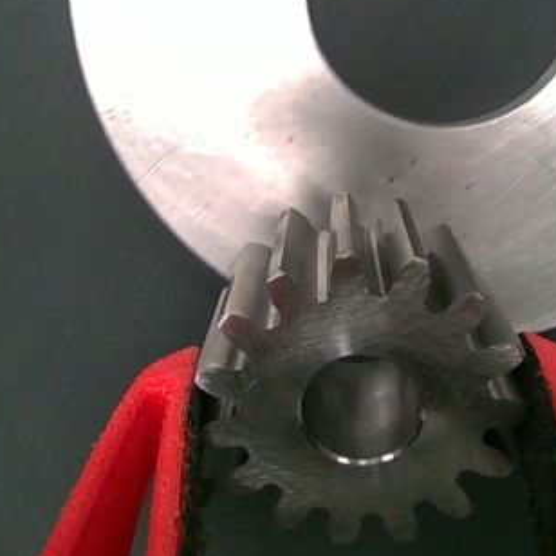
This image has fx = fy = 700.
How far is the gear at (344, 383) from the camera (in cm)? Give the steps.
Real span ≈ 3.6 cm
Endpoints: (242, 449), (485, 293)
Span in the image = √((485 − 242)² + (449 − 293)²) = 289 px
Distance from the camera = focal length × real span ÷ span in the image = 700 × 3.6 ÷ 289 = 8.7 cm
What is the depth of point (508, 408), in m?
0.09
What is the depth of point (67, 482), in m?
0.16
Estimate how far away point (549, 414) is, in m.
0.08
